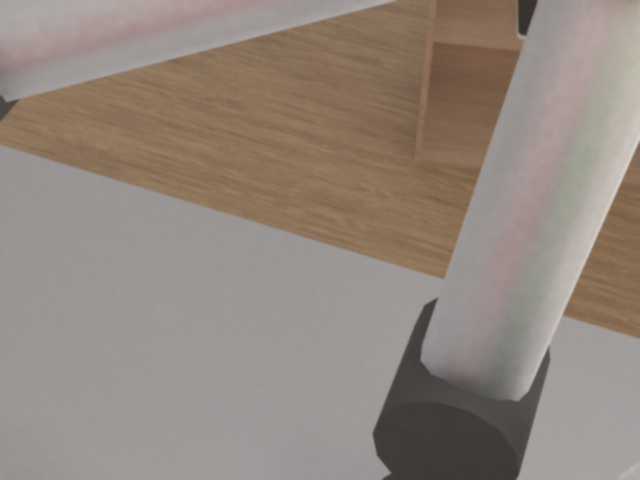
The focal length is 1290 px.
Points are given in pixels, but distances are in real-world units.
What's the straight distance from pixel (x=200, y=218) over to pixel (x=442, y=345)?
About 446 mm
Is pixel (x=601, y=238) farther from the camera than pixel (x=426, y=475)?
Yes
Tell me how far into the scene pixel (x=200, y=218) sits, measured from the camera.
About 1096 mm
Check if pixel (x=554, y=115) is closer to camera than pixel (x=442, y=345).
Yes
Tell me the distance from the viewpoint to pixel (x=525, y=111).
About 575 mm
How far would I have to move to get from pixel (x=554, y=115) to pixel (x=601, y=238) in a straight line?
About 1662 mm
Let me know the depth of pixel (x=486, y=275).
About 639 mm
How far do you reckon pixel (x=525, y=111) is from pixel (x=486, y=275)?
About 99 mm
